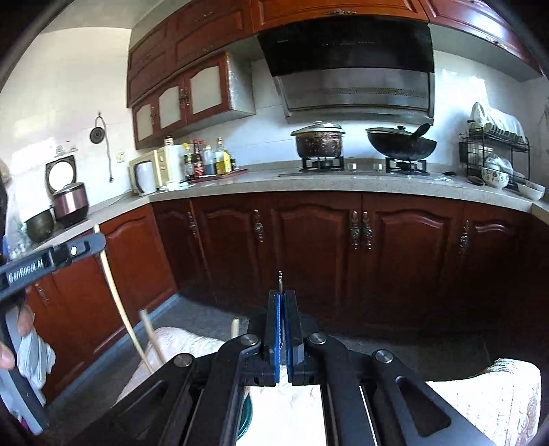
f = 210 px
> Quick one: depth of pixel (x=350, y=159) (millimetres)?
1099
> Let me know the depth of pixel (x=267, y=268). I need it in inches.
38.9
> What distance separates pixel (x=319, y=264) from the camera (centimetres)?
86.9
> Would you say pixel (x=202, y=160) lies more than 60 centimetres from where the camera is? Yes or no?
Yes
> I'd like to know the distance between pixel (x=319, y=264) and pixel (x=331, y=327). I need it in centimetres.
37.2
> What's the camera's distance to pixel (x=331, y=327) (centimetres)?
99.2
